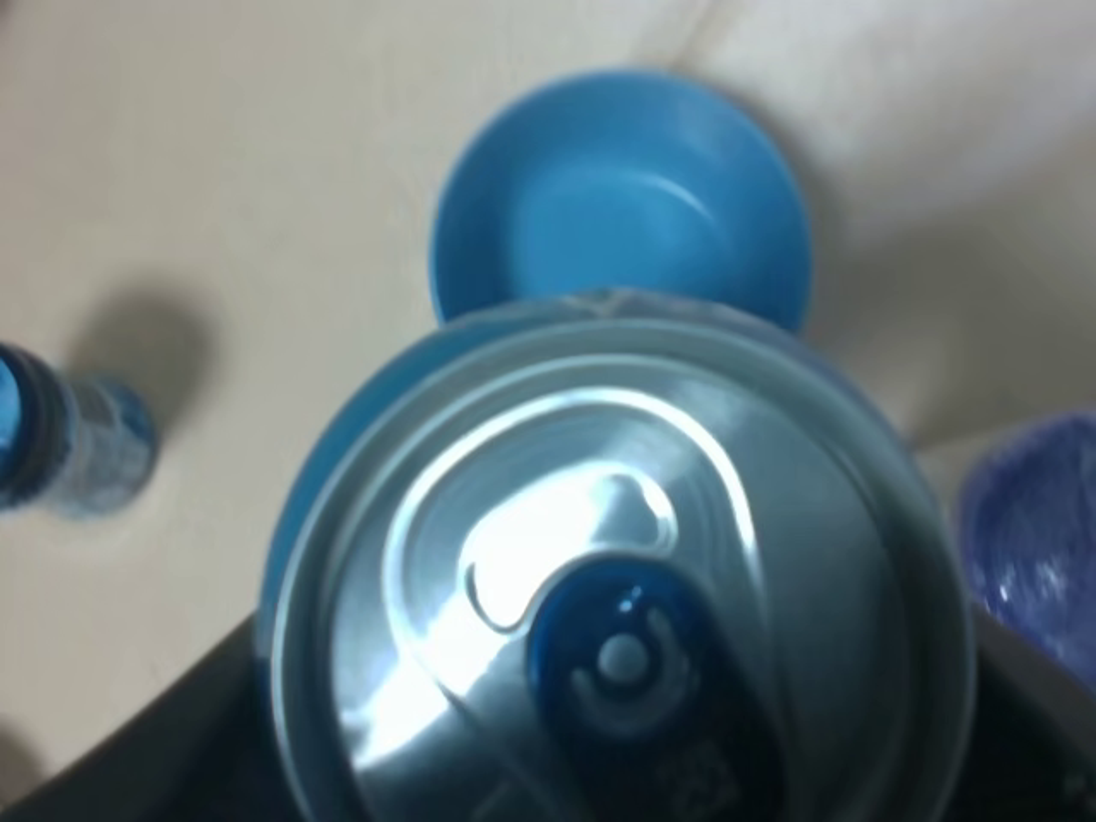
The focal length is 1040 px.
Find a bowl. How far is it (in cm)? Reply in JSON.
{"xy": [620, 192], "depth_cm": 35.7}
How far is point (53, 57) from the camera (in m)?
0.380
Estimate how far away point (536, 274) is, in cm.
35.3
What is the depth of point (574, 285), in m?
0.352
